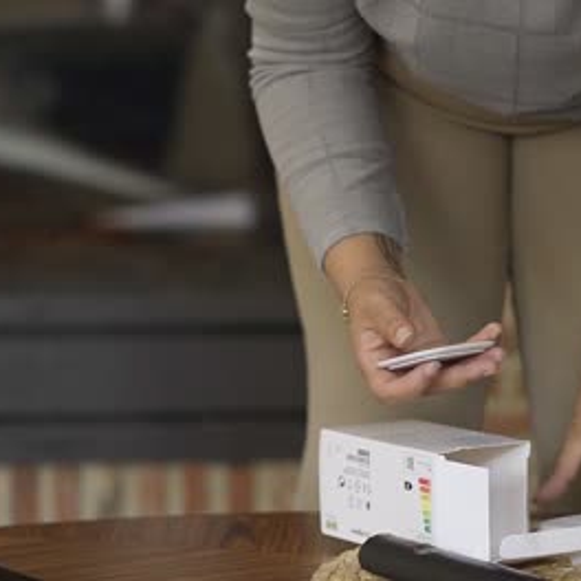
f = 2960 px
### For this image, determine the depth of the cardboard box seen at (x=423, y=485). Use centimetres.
Relative to the camera, the cardboard box seen at (x=423, y=485) sits at a depth of 219.0 cm.

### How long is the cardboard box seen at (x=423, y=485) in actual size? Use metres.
Measured along its longest side, the cardboard box seen at (x=423, y=485) is about 0.155 m.

